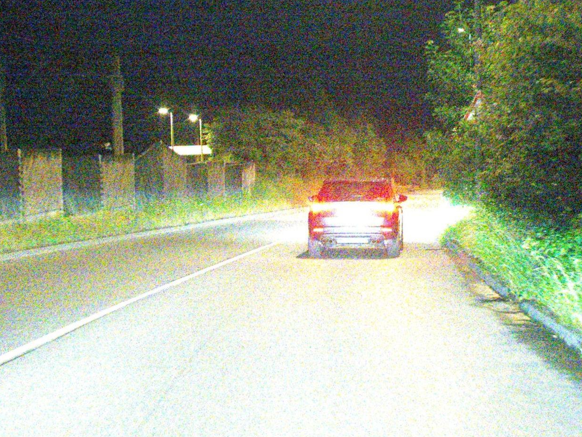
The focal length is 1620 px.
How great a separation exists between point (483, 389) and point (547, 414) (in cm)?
122

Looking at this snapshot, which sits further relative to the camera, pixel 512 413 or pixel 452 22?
pixel 452 22

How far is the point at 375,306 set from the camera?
19.5m

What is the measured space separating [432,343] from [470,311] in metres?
3.69

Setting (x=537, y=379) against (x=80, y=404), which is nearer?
(x=80, y=404)

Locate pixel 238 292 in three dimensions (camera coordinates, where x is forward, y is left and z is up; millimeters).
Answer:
(21653, 709, -983)

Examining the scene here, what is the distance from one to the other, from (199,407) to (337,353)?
3.63m

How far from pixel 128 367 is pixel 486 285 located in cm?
1148

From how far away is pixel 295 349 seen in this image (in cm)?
1449

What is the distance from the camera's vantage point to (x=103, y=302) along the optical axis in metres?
20.0

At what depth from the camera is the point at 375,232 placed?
30.3 metres

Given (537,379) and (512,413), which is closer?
(512,413)

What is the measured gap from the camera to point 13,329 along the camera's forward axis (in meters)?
16.3

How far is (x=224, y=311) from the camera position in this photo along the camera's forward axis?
60.6ft

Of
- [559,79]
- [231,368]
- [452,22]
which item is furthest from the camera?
[452,22]

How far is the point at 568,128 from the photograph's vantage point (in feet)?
53.7

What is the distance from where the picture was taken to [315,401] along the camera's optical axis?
36.6 feet

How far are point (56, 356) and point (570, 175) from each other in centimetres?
796

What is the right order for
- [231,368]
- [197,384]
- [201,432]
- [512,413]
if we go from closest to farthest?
1. [201,432]
2. [512,413]
3. [197,384]
4. [231,368]

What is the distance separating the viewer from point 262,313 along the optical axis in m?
18.3

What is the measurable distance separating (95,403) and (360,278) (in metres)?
14.3

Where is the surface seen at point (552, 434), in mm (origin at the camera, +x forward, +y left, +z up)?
(9722, -1569, -1287)

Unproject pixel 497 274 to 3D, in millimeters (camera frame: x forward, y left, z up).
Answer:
(24149, -3077, -835)
